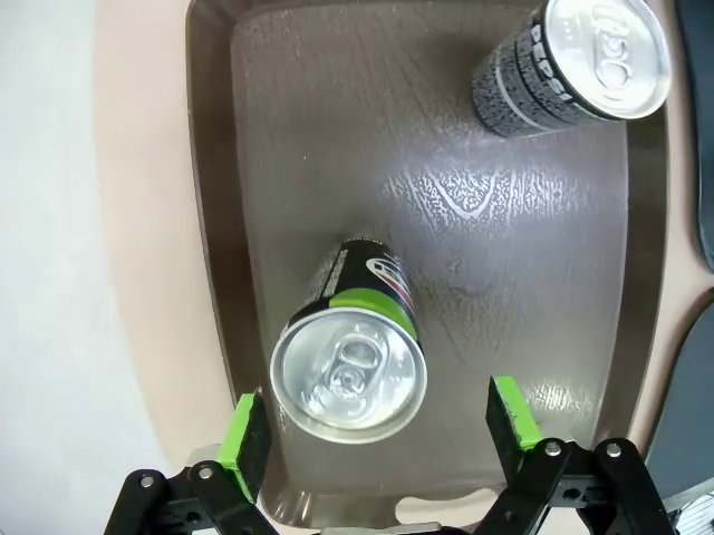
**Question:** Estimate depth: pixel (45, 123).
Options: 0.446 m | 0.223 m | 0.889 m | 0.112 m
**Answer:** 0.223 m

**Question:** Estimate depth: pixel (542, 132).
Options: 0.300 m | 0.170 m
**Answer:** 0.170 m

**Question:** Estimate depth: pixel (470, 177).
Options: 0.093 m | 0.145 m | 0.225 m
**Answer:** 0.225 m

**Question:** Estimate depth: pixel (521, 359).
Options: 0.140 m | 0.256 m | 0.076 m | 0.470 m
**Answer:** 0.256 m

**Question:** Estimate depth: pixel (319, 477).
Options: 0.086 m | 0.159 m | 0.047 m | 0.291 m
**Answer:** 0.291 m

**Question:** Estimate depth: pixel (310, 346).
Options: 0.061 m | 0.030 m | 0.126 m
**Answer:** 0.126 m

**Question:** What is the distance between the camera and pixel (196, 313)?
Options: 0.257 m | 0.055 m | 0.119 m
**Answer:** 0.257 m

**Question:** Determine the distance from pixel (542, 132) to pixel (310, 346).
Options: 0.143 m | 0.076 m
**Answer:** 0.143 m

